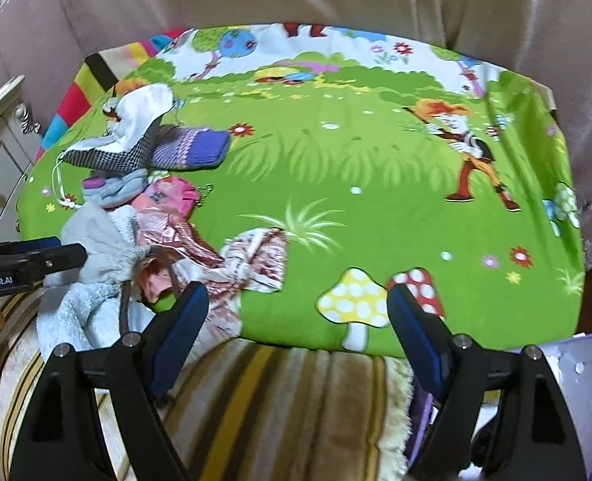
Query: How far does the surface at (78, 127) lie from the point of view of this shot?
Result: Approximately 347 mm.
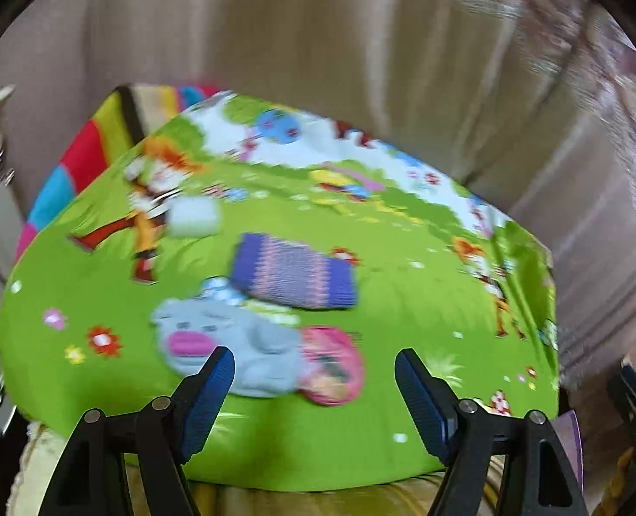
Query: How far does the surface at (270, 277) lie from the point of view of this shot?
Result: Approximately 241 mm.
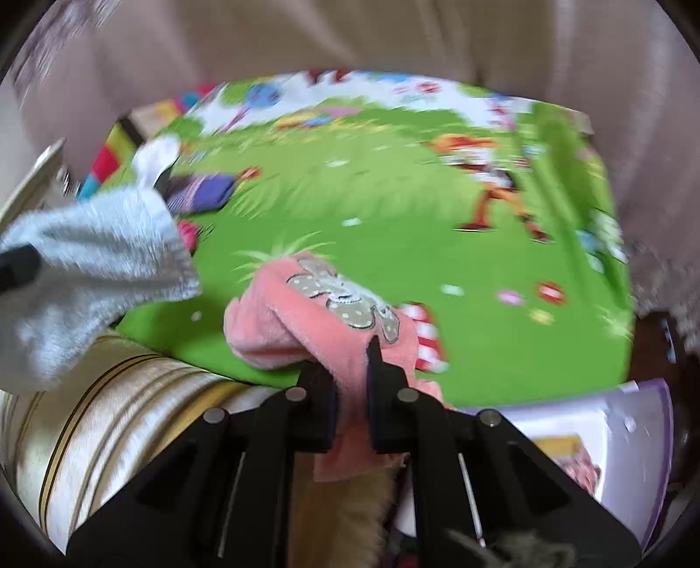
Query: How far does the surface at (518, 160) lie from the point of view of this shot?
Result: Approximately 349 mm.
